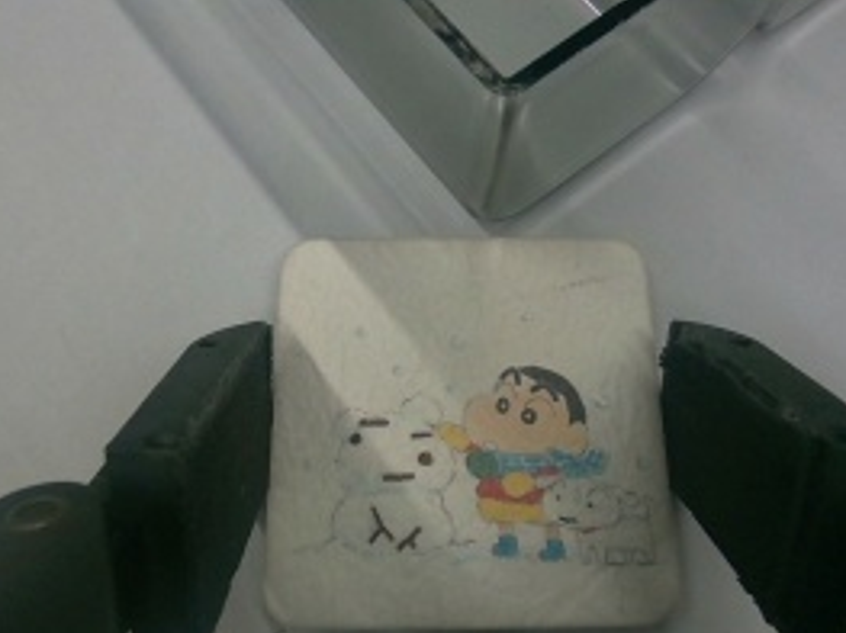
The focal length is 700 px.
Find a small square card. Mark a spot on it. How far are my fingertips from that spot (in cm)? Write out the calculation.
Where the fingertips would meet: at (462, 370), depth ≈ 11.2 cm
Small square card: at (468, 502), depth ≈ 10.0 cm
Ahead = object depth - fingertip depth = 10.0 - 11.2 = -1.2 cm
Right of the fingertips ≈ 0.0 cm
Down from the fingertips ≈ 1.8 cm
Distance = sqrt(ahead^2 + right^2 + down^2) = sqrt((-1.2)^2 + 0.0^2 + 1.8^2) = 2.2 cm
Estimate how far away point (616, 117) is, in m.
0.105
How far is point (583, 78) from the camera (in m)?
0.082
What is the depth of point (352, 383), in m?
0.096
